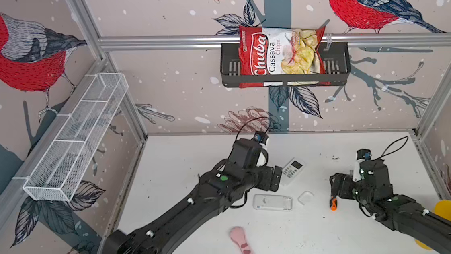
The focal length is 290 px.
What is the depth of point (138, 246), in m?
0.46
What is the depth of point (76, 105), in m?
0.81
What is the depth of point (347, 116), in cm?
122.5
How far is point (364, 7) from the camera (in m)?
0.90
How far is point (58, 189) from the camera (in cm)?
63.6
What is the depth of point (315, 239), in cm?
93.5
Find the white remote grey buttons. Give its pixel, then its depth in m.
(261, 202), 1.006 m
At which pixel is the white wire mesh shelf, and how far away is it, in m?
(74, 134), 0.803 m
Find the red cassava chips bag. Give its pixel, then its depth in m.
(267, 56), 0.887 m
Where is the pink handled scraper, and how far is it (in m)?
(237, 233), 0.930 m
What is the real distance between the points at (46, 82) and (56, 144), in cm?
17.3
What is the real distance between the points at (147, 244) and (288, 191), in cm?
65.0
